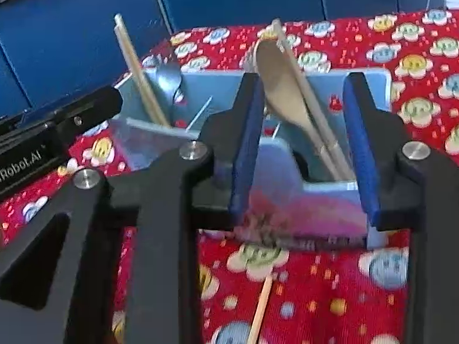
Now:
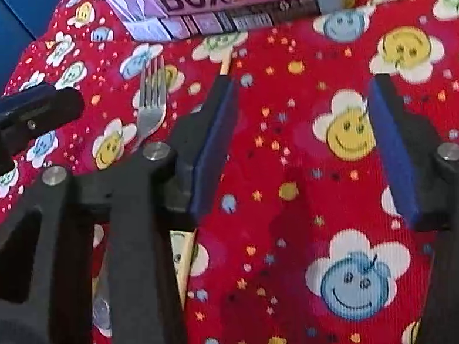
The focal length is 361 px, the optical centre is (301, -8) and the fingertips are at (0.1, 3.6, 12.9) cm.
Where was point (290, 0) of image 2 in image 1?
[339, 237]
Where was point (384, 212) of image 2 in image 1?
out of view
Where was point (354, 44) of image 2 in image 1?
[398, 292]
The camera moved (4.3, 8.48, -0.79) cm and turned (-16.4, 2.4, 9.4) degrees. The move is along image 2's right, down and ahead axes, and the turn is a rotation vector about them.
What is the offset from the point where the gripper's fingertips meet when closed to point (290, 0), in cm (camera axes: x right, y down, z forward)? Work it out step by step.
In image 1: (339, 237)
Lens distortion: too large to triangulate
Depth ~ 23.3 cm
Right of the camera = (x - centre x) * depth / focal length = (290 - 301) * 23.3 / 361 = -0.7 cm
Down from the camera = (y - centre y) * depth / focal length = (0 - (-8)) * 23.3 / 361 = 0.5 cm
Offset = (right, down, depth) - fingertips = (-0.7, 0.5, 23.3) - (0.1, 3.6, 12.9) = (-0.8, -3.1, 10.4) cm
Between the fingers? no
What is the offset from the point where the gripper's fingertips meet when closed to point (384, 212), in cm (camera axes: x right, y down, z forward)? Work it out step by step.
In image 1: out of view, so can't triangulate
Depth ~ 12.4 cm
Right of the camera ~ 3.4 cm
Down from the camera ~ 8.9 cm
Offset = (right, down, depth) - fingertips = (3.4, 8.9, 12.4) - (0.1, 3.6, 12.9) = (3.3, 5.3, -0.5) cm
Between the fingers? no
